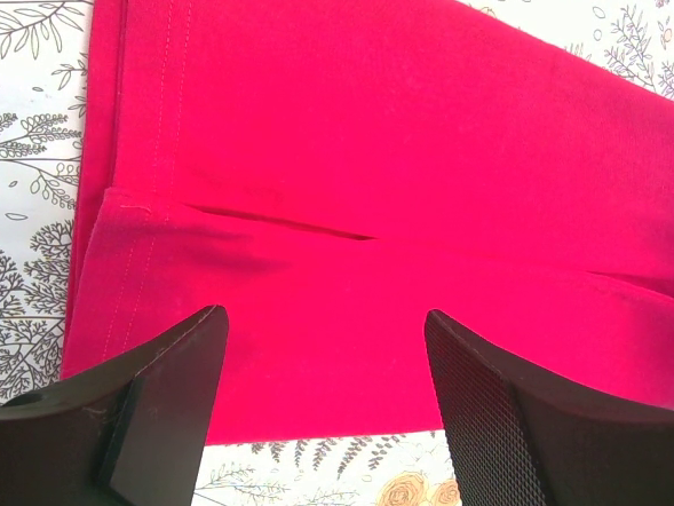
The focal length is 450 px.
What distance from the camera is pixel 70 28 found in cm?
15.4

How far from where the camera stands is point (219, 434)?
21.4 centimetres

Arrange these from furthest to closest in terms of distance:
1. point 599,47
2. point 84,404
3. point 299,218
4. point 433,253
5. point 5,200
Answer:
point 599,47, point 433,253, point 299,218, point 5,200, point 84,404

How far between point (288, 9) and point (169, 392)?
0.501 feet

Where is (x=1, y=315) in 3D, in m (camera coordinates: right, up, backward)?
(-0.129, -0.024, -0.167)

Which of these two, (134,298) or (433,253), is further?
(433,253)

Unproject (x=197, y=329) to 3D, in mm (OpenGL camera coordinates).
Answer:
(-37, -20, -117)

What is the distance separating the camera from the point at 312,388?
228 millimetres

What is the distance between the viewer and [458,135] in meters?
0.227

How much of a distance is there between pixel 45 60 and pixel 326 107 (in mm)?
105

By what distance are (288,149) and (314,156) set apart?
0.012 m

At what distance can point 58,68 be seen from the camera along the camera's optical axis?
15.6 cm

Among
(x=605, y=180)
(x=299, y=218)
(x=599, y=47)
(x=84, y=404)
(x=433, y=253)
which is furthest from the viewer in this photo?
(x=605, y=180)

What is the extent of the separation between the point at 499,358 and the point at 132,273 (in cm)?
13.6

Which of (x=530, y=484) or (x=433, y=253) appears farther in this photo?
(x=433, y=253)

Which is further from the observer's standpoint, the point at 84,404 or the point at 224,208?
the point at 224,208

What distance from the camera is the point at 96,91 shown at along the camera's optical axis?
159 mm

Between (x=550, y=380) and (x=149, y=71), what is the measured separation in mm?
162

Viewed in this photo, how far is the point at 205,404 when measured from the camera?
12.4 cm

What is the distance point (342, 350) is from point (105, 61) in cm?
16.3

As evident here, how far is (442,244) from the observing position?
239 millimetres

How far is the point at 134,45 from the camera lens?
15.9 centimetres

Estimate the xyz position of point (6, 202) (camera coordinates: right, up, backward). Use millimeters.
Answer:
(-120, 19, -159)
